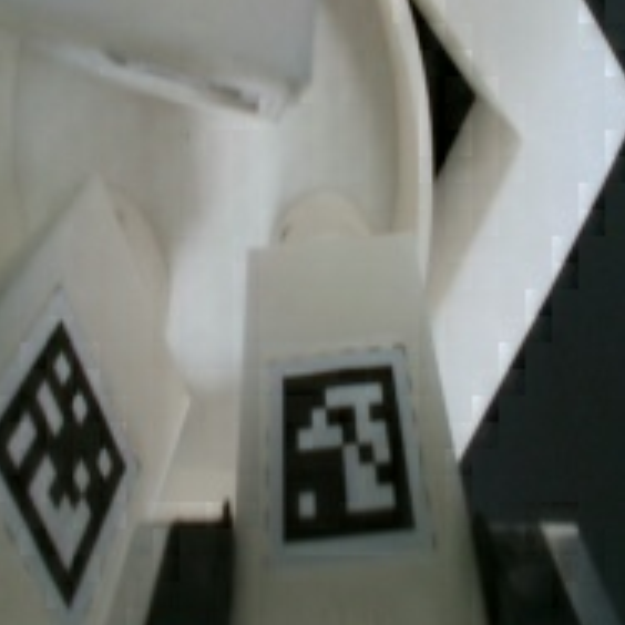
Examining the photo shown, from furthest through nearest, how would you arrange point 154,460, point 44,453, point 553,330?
point 553,330 → point 154,460 → point 44,453

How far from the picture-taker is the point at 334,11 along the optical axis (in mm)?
131

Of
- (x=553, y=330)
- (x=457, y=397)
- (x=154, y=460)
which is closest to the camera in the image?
(x=154, y=460)

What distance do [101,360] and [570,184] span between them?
10.6 centimetres

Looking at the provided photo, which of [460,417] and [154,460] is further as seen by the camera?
[460,417]

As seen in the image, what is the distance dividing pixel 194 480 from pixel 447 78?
95 mm

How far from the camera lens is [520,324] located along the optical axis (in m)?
0.130

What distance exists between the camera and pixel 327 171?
141mm

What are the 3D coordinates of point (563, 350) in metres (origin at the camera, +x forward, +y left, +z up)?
(0.166, -0.079, -0.007)

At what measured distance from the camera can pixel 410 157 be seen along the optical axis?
0.124 meters

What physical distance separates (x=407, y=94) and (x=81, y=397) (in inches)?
3.05

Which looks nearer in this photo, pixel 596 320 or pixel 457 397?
pixel 457 397

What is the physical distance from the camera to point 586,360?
6.59 inches

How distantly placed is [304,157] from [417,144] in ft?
0.112

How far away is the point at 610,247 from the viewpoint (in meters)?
0.159

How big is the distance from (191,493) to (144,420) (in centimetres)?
4.1

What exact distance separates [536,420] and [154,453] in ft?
0.398

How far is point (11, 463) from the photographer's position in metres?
0.083

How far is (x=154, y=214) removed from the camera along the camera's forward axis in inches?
5.58

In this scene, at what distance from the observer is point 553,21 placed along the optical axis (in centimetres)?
11.5

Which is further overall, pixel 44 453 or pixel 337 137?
pixel 337 137

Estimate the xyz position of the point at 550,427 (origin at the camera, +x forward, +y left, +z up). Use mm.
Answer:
(172, -78, -21)

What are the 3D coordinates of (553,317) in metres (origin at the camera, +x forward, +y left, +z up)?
(0.163, -0.075, -0.001)
